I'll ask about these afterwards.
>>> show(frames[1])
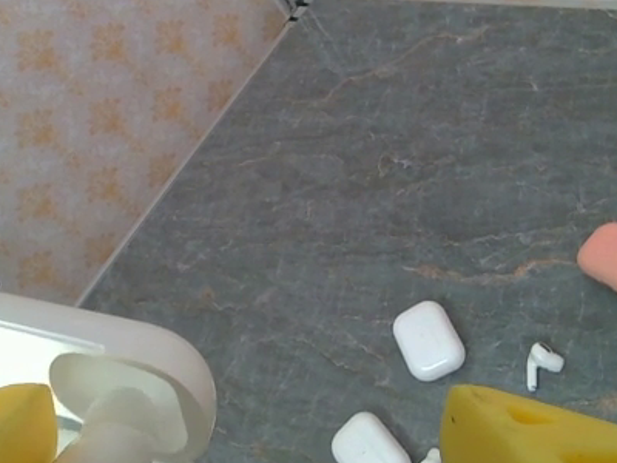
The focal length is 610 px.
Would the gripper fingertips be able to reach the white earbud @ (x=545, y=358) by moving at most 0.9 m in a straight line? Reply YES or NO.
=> YES
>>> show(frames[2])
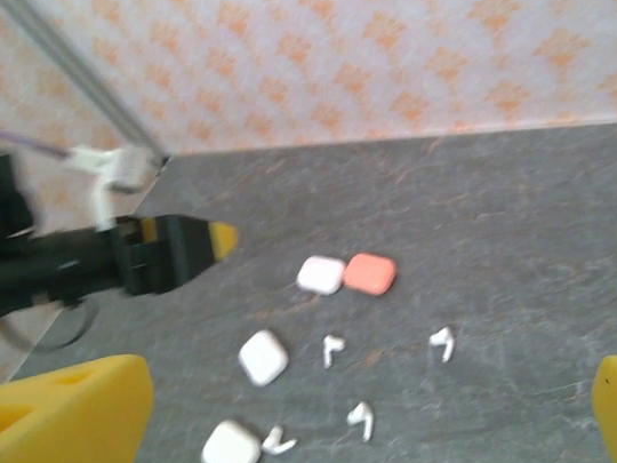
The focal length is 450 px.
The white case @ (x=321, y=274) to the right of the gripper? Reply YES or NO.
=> NO
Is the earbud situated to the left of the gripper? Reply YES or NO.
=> YES
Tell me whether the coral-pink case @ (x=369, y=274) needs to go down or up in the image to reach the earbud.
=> Down
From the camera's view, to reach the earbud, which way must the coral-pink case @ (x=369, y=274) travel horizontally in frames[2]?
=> Left
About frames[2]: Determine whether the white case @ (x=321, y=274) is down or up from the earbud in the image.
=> Up
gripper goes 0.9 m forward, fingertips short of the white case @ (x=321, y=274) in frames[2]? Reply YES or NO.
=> NO
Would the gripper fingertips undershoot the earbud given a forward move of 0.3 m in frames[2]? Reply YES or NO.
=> NO
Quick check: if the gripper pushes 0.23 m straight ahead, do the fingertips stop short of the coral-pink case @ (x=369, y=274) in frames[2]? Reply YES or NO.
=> YES
